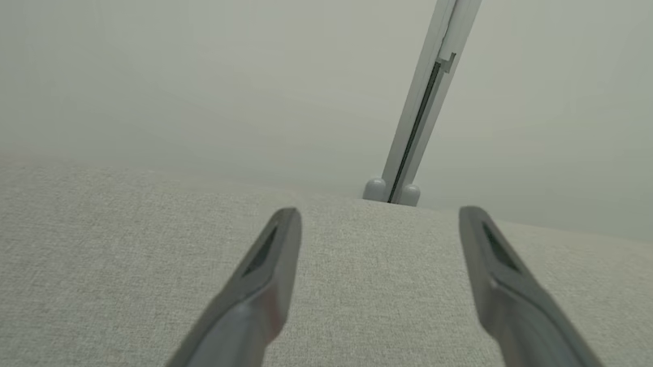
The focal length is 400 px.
<question>How far does the point at (x=175, y=131) lie from the point of view of this shot?
(1) 72.6 cm (2) 43.4 cm (3) 121.3 cm</question>
<answer>1</answer>
<question>How far back from the lens is the point at (x=416, y=25)?
(1) 125.4 cm (2) 32.3 cm (3) 63.6 cm</question>
<answer>3</answer>
<question>Say the depth of the point at (x=237, y=228).
(1) 89.8 cm (2) 21.8 cm (3) 56.0 cm (4) 35.0 cm</question>
<answer>4</answer>
<question>What depth would a depth sensor at the camera report for the point at (x=382, y=95)?
(1) 35.4 cm (2) 97.5 cm (3) 69.5 cm (4) 49.6 cm</question>
<answer>3</answer>
